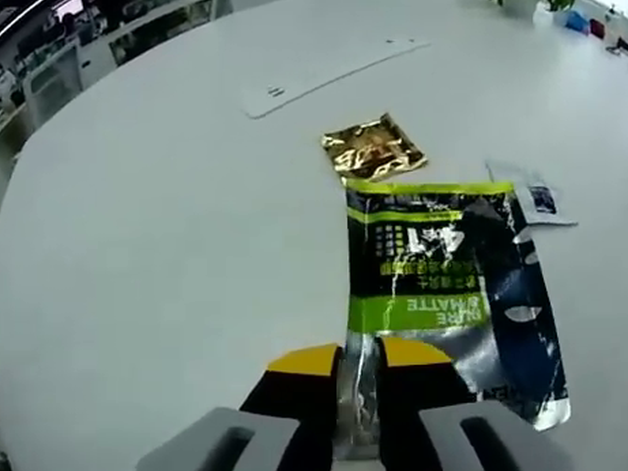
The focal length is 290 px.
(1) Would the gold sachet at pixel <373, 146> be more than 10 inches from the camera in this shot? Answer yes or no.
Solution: no
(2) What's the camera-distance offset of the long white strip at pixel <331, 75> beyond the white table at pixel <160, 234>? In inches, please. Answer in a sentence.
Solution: The difference in camera distance, the long white strip at pixel <331, 75> minus the white table at pixel <160, 234>, is 3.8 inches.
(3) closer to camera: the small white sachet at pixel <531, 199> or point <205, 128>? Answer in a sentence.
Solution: Of the small white sachet at pixel <531, 199> and point <205, 128>, nearest the camera position is the small white sachet at pixel <531, 199>.
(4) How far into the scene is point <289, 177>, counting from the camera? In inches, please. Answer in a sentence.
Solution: The z-distance from the camera to point <289, 177> is 7.9 inches.
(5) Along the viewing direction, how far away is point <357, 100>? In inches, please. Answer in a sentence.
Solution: Relative to the camera, point <357, 100> sits at a depth of 9.8 inches.
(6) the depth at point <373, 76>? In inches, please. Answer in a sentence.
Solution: Looking through the camera, point <373, 76> is about 10.8 inches away.
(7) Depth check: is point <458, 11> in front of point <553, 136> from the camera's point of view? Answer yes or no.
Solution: no
